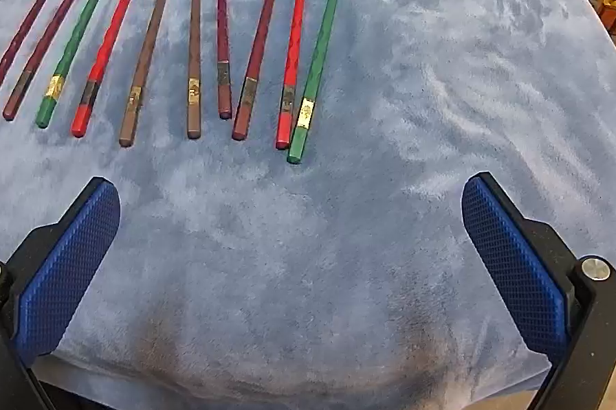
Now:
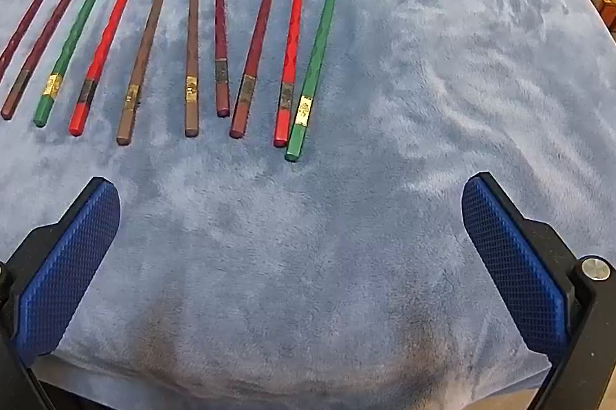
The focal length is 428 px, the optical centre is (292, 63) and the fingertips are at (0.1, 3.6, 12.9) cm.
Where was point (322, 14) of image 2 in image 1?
[324, 17]
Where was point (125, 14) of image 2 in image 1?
[127, 16]
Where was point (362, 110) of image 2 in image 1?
[363, 112]
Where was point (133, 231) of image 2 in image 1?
[134, 232]
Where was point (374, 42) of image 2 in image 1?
[375, 45]
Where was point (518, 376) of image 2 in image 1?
[517, 377]
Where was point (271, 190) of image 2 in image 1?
[273, 192]
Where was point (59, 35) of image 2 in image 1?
[61, 37]
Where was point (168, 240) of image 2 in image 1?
[169, 242]
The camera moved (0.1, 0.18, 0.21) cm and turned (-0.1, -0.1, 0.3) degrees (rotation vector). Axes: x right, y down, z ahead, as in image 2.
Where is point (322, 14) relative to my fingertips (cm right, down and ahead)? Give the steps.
In image 1: (324, 17)
Lens distortion: small
Without the rotation = (324, 17) rotated by (0.1, 0.1, -0.3) degrees = (325, 16)
Shift in x = 325 - 322 = 3 px, too small to triangulate
Depth by eye ~ 29.4 cm
Right of the camera = (x - centre x) * depth / focal length = (322 - 292) * 29.4 / 428 = 2.1 cm
Down from the camera = (y - centre y) * depth / focal length = (14 - 63) * 29.4 / 428 = -3.4 cm
Offset = (right, down, depth) - fingertips = (2.1, -3.4, 29.4) - (0.1, 3.6, 12.9) = (2.0, -7.0, 16.5) cm
Is that point where the fingertips would close? no
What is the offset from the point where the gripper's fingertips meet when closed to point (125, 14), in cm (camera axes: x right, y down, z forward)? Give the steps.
In image 1: (127, 16)
Lens distortion: small
Without the rotation = (127, 16) rotated by (0.1, 0.1, -0.3) degrees = (128, 16)
Shift in x = 128 - 125 = 3 px, too small to triangulate
Depth by eye ~ 29.9 cm
Right of the camera ~ -12.4 cm
Down from the camera ~ -3.7 cm
Offset = (right, down, depth) - fingertips = (-12.4, -3.7, 29.9) - (0.1, 3.6, 12.9) = (-12.5, -7.3, 17.0) cm
Is that point where the fingertips would close? no
